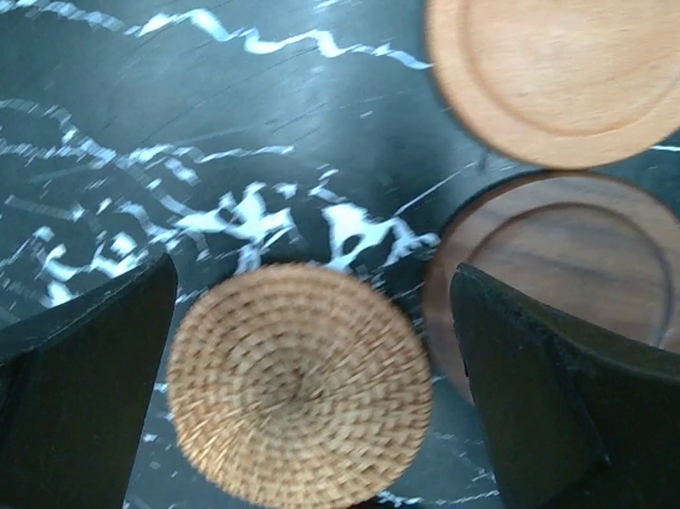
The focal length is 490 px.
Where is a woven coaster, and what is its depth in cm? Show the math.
Location: (300, 378)
Edges: (168, 385), (431, 385)
Size in pixels = 431 - 168 = 263 px
Physical size ≈ 9.6 cm
Distance from the camera = focal length * physical size / size in pixels = 490 * 9.6 / 263 = 17.9 cm
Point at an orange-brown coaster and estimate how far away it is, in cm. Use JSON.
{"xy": [574, 30], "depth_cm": 14.4}
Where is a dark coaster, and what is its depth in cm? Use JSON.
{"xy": [574, 273], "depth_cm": 15.8}
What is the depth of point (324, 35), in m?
0.156
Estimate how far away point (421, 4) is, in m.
0.151
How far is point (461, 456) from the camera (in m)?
0.181
